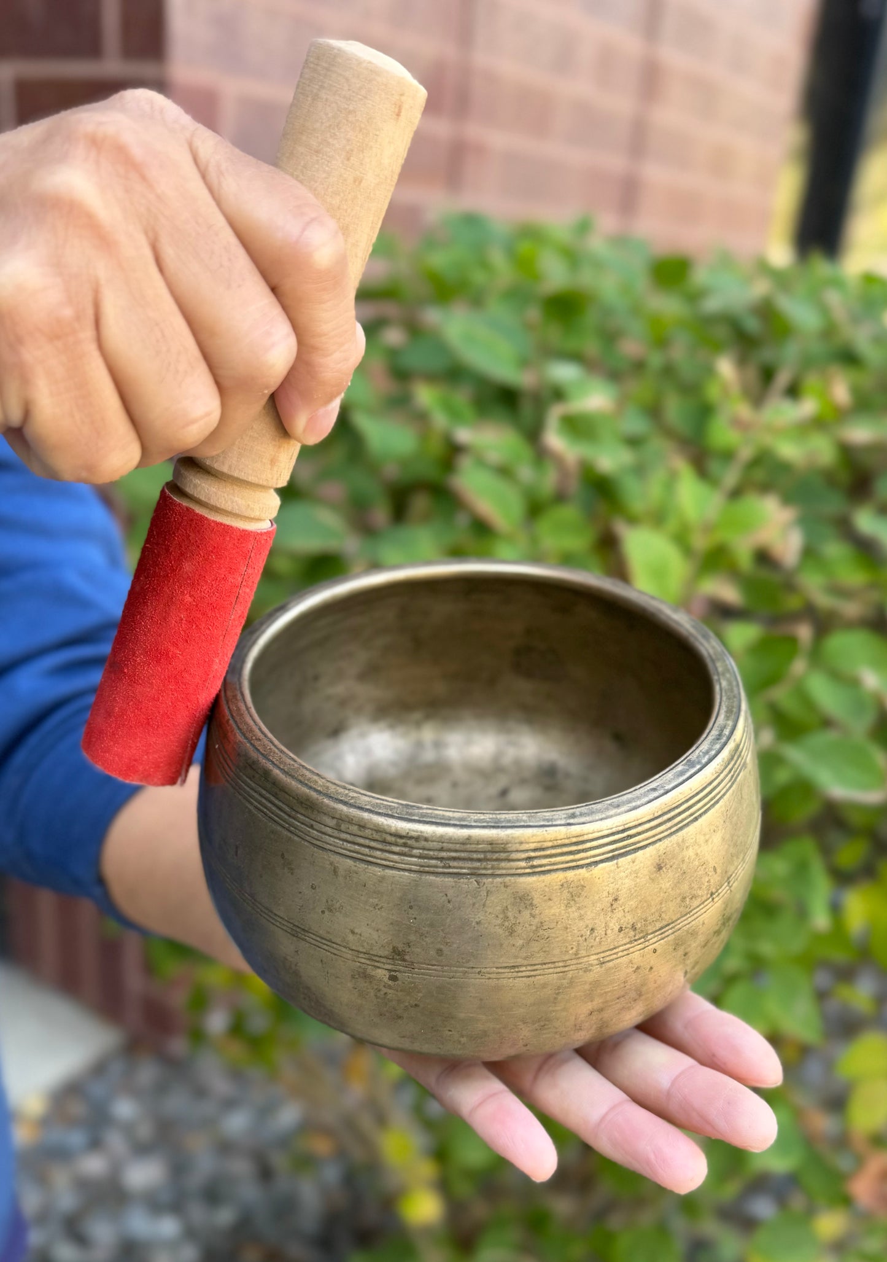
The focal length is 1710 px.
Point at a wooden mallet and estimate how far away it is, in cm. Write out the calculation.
Pixel: (240, 478)
Endpoints: (129, 776), (381, 54)
Size in the image = √((381 - 129)² + (776 - 54)²) = 765 px
Actual size ≈ 18.3 cm
Distance from the camera = focal length × actual size / size in the image = 1710 × 18.3 / 765 = 40.9 cm
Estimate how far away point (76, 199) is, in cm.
36.0
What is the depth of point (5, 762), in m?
0.59
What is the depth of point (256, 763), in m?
0.40
